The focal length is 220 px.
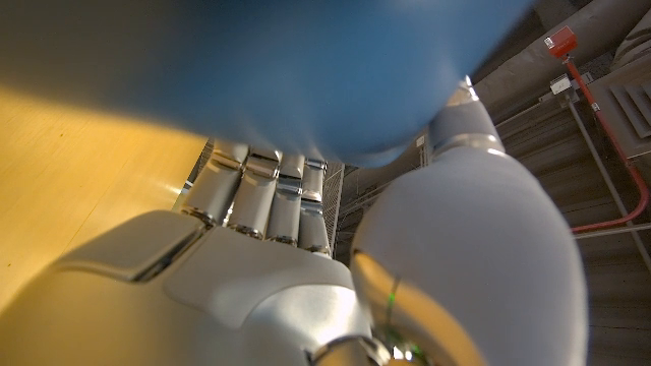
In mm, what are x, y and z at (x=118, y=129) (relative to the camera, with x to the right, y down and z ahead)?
(-359, -96, 399)

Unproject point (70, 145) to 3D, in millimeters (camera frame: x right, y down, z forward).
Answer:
(-340, -53, 305)

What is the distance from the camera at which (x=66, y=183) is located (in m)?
0.329

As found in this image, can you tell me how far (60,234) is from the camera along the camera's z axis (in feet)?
1.197

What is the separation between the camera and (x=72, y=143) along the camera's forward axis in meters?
0.308

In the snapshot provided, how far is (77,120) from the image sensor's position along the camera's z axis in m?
0.302

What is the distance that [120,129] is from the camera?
15.95 inches

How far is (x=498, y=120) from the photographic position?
102.82 inches

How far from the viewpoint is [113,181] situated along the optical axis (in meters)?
0.458

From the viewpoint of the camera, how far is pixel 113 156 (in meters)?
0.419

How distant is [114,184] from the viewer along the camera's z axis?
1.532 ft
